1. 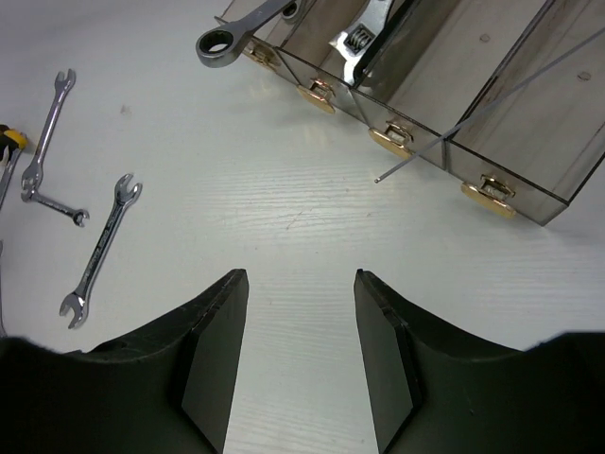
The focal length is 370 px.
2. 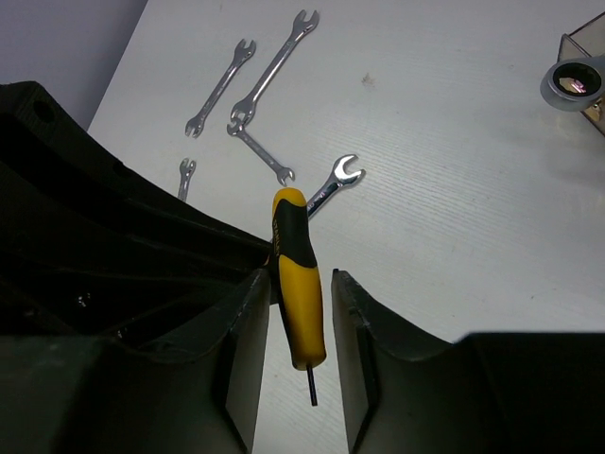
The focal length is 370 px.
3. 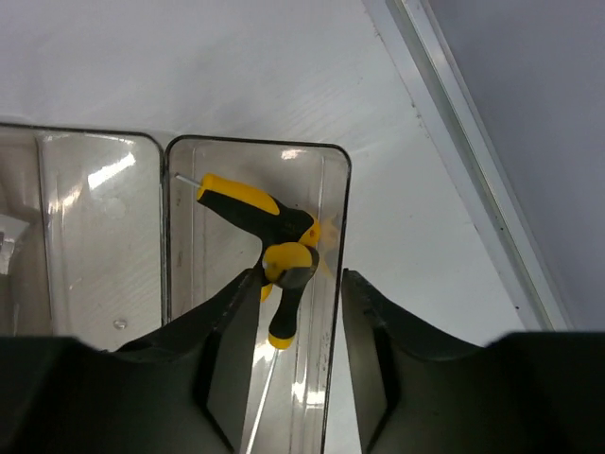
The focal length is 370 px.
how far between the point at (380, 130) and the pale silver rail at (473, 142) 62 mm.
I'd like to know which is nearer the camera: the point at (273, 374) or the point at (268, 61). The point at (268, 61).
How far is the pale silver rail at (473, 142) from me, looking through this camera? 230 mm.
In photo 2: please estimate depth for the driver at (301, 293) 131 mm.
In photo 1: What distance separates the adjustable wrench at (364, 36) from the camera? 318 mm.
